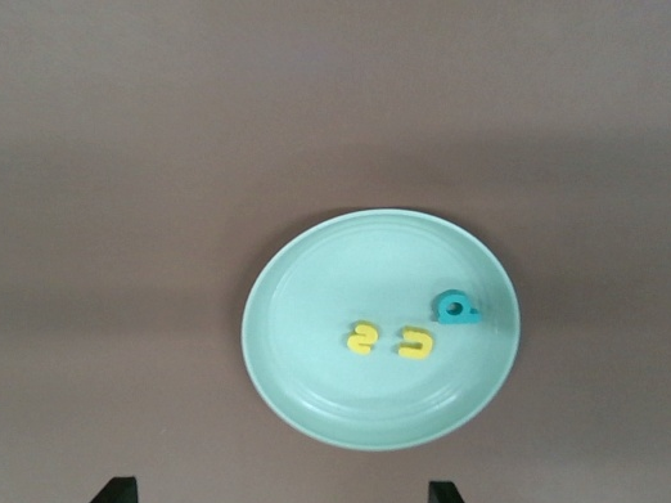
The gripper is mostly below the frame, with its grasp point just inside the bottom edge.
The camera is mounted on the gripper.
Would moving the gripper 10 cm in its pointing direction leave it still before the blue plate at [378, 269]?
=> yes
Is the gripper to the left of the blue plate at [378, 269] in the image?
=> yes
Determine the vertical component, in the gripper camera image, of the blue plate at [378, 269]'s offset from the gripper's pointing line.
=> up by 6.6 cm
